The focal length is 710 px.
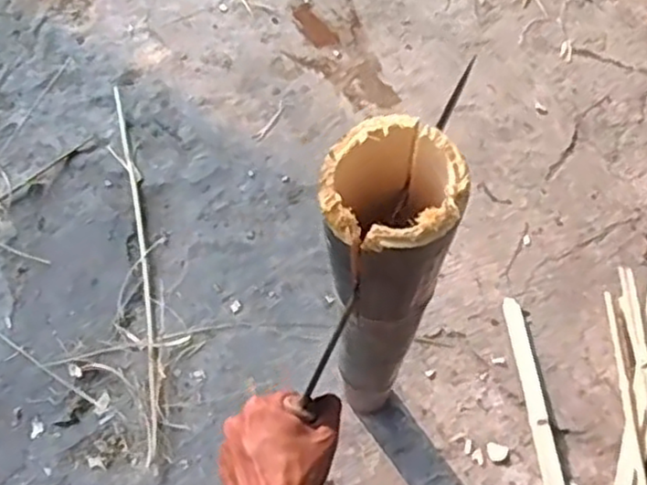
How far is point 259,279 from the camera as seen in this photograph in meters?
1.580

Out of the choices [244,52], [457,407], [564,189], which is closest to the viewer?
[457,407]

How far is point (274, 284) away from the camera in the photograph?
158.1cm

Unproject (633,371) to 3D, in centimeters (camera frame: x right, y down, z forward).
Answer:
(63.9, 26.5, 148.1)

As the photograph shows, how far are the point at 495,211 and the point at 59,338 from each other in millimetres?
1004

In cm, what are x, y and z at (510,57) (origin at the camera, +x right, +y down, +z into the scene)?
(47.3, -47.0, 181.0)

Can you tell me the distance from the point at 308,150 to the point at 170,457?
2.480 ft

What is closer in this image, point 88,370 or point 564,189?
point 88,370

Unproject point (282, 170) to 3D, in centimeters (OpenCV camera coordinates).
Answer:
(-9.6, -17.1, 168.0)

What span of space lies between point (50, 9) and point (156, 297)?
887 mm

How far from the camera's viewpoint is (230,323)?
1541 mm

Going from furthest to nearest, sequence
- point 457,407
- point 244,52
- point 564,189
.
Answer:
1. point 244,52
2. point 564,189
3. point 457,407

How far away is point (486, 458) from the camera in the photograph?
1454 millimetres

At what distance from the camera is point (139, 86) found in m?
1.767

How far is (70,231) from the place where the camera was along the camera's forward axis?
1.624 metres

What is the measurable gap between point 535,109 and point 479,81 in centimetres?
15.1

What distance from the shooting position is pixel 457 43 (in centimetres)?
181.6

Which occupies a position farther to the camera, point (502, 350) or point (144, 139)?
point (144, 139)

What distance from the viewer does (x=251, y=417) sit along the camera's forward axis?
0.560 metres

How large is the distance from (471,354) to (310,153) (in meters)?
0.593

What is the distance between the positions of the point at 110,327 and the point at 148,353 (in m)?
0.103

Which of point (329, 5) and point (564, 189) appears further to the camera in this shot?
point (329, 5)

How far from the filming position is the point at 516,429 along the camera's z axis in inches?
57.79
